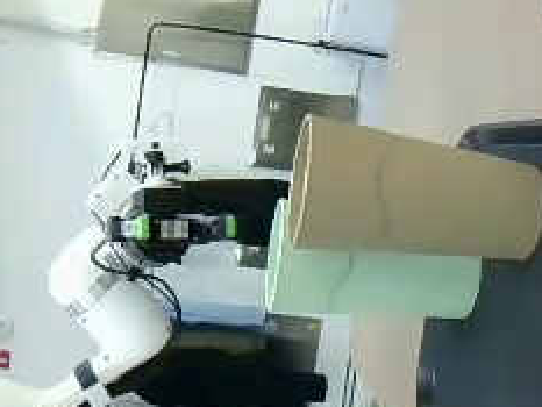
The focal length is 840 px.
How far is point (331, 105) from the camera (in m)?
4.223
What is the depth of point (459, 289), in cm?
64.1
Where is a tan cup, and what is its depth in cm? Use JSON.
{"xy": [371, 191], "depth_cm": 49.9}
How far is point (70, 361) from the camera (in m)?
4.122
